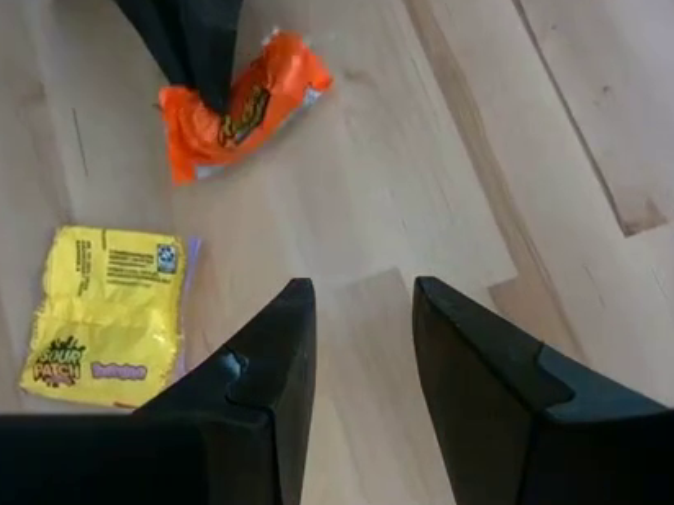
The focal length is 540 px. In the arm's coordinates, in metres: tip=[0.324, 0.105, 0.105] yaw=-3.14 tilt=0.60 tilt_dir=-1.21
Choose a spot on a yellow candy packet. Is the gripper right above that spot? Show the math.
Yellow candy packet: at (105, 358)
Going straight down, the gripper lands at: (415, 313)
Offset right in the picture ≈ -0.127 m
Offset up in the picture ≈ -0.020 m
Picture right, in the arm's axes = (cos(yaw), sin(yaw)) = (cos(-3.14), sin(-3.14)) = (-1.000, -0.002)
Picture up, in the arm's axes = (-sin(yaw), cos(yaw)) = (0.002, -1.000)
Move = offset right * picture right + offset up * picture up = -0.127 * (-1.000, -0.002) + (-0.020) * (0.002, -1.000) = (0.127, 0.020) m
Goal = tip + move = (0.324, 0.105) + (0.127, 0.020) = (0.451, 0.125) m
Distance to move = sqrt(0.127^2 + 0.020^2) = 0.129 m
Lined up (within 0.02 m)? 0.129 >= 0.02, so no
